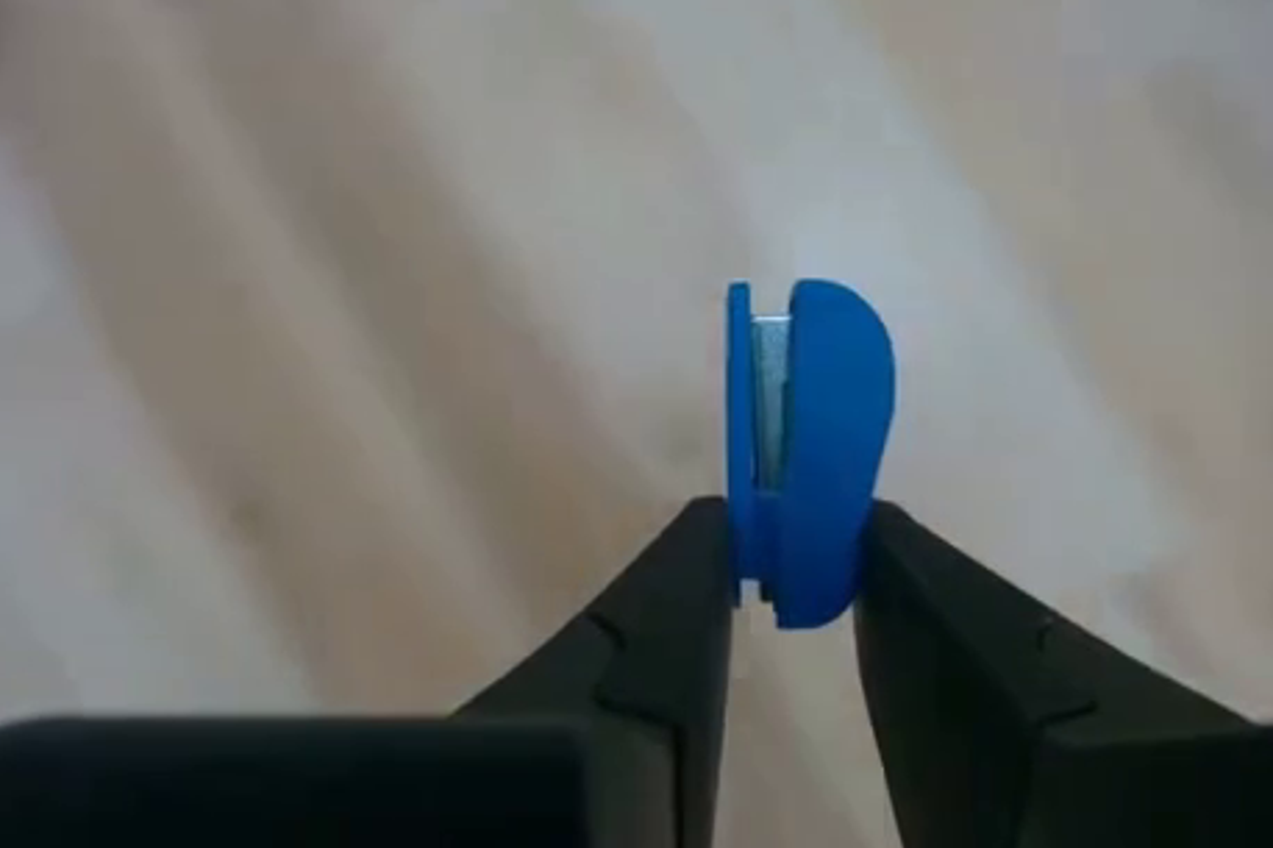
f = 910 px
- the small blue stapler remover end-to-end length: 3.9 cm
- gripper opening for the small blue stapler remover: 1.7 cm
